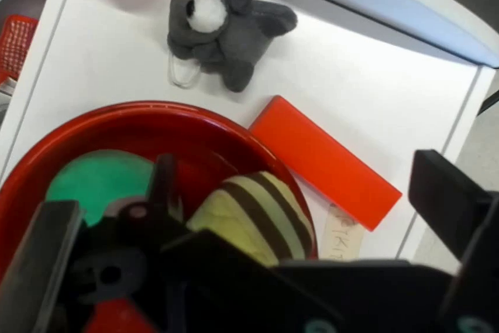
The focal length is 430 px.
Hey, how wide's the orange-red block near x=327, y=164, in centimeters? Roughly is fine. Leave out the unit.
3
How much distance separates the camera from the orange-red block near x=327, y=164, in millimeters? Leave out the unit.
245
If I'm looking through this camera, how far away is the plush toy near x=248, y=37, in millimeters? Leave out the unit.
221
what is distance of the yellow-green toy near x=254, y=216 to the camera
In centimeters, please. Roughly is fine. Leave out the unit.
18
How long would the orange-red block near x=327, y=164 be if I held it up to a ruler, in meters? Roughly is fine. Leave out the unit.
0.09
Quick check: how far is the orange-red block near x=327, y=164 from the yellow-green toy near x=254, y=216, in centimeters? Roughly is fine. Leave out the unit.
8
